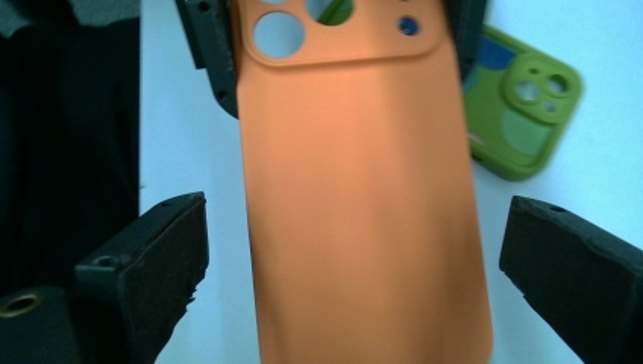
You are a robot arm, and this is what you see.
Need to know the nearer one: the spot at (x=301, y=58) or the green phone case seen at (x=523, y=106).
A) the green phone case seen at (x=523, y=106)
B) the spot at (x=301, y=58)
B) the spot at (x=301, y=58)
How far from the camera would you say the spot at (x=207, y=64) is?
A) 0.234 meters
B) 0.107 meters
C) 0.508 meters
B) 0.107 meters
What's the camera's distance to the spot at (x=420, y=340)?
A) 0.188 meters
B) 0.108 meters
B) 0.108 meters
